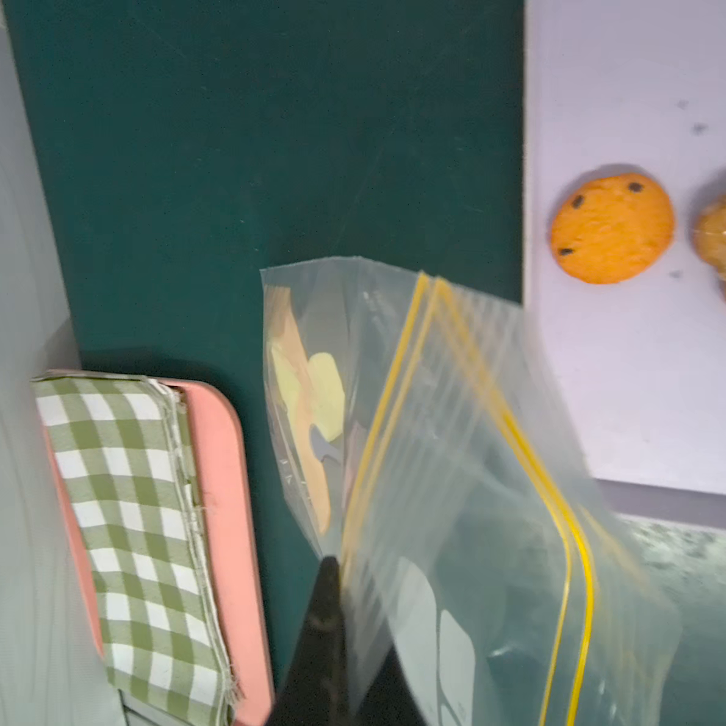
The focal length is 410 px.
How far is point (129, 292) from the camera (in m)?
0.30
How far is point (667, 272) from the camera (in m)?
0.17
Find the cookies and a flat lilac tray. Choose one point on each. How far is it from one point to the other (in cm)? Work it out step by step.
Cookies: pixel (612, 229), depth ≈ 16.5 cm
Flat lilac tray: pixel (712, 412), depth ≈ 17.0 cm
Offset in the image plane ≈ 8.3 cm
Depth offset = 17.0 - 16.5 = 0.5 cm
Distance = √(offset in the image plane² + depth offset²) = √(8.3² + 0.5²) = 8.3 cm
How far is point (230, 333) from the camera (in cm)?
27.1
